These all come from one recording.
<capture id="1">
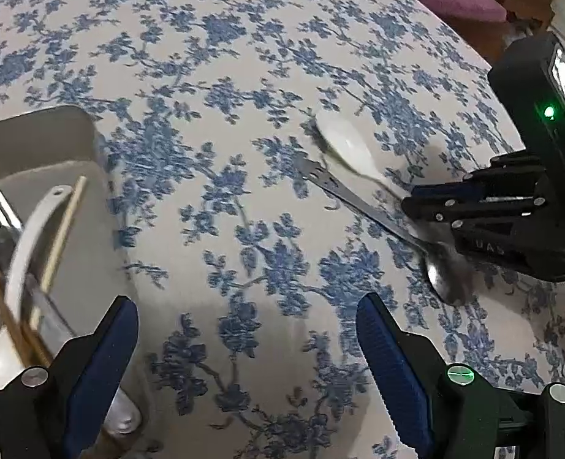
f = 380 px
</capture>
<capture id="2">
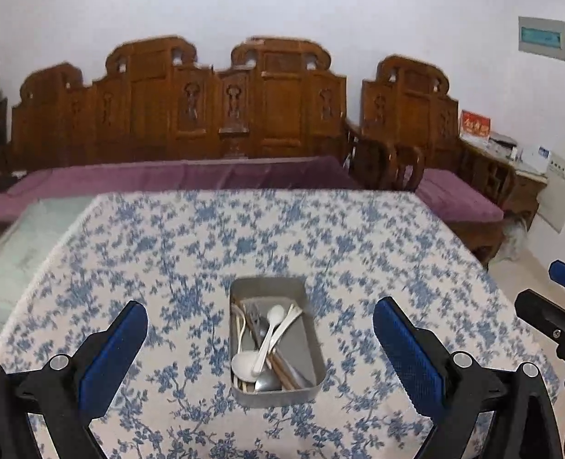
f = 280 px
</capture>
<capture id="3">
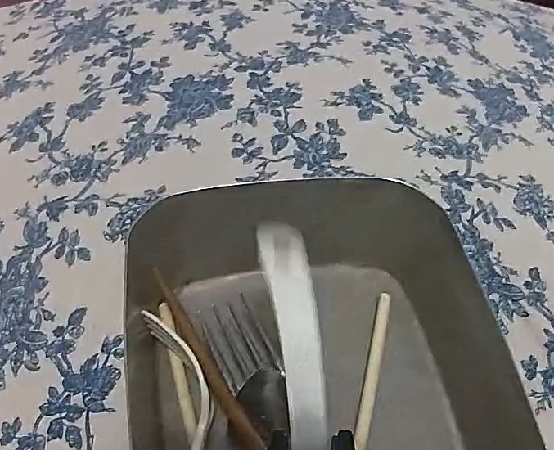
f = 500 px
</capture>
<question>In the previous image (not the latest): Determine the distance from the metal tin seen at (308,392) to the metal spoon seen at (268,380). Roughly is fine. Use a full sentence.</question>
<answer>A straight line from the metal tin seen at (308,392) to the metal spoon seen at (268,380) would be 6 centimeters long.</answer>
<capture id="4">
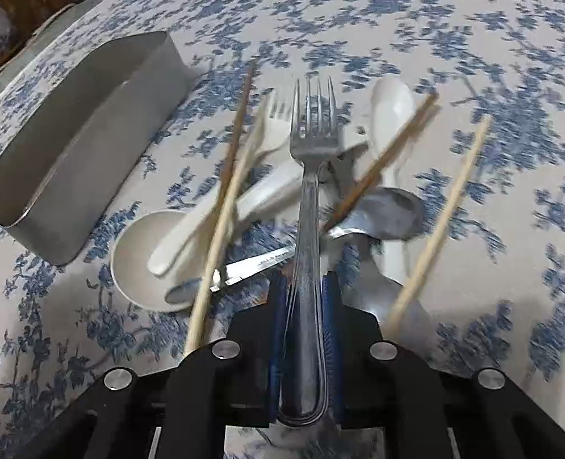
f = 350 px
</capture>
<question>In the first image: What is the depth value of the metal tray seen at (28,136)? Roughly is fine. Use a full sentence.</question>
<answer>The distance between the camera and the metal tray seen at (28,136) comes out to 21 centimeters.</answer>
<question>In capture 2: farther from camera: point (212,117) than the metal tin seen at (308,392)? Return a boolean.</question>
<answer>True</answer>
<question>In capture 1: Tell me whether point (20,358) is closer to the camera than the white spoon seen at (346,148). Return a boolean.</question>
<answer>True</answer>
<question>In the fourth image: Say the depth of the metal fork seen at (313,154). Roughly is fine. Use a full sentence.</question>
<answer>The metal fork seen at (313,154) lies at roughly 18 centimeters from the camera.</answer>
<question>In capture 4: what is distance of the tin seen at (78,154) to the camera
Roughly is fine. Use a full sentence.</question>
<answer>The z-distance from the camera to the tin seen at (78,154) is 20 centimeters.</answer>
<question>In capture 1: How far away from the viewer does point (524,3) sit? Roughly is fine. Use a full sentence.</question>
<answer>As far as I can tell, point (524,3) is 110 centimeters from the camera.</answer>
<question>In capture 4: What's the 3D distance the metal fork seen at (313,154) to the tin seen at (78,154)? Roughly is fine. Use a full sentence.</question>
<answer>The distance separating the metal fork seen at (313,154) and the tin seen at (78,154) is roughly 15 centimeters.</answer>
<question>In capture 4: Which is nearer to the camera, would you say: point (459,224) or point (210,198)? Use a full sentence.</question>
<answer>Looking at point (459,224) and point (210,198), what sits nearer the lens is point (459,224).</answer>
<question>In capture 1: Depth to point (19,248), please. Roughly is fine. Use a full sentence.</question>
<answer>The depth of point (19,248) is 18 centimeters.</answer>
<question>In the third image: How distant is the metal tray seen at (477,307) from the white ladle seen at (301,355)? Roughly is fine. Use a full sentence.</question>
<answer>As the crow flies, the white ladle seen at (301,355) to the metal tray seen at (477,307) is 7 centimeters.</answer>
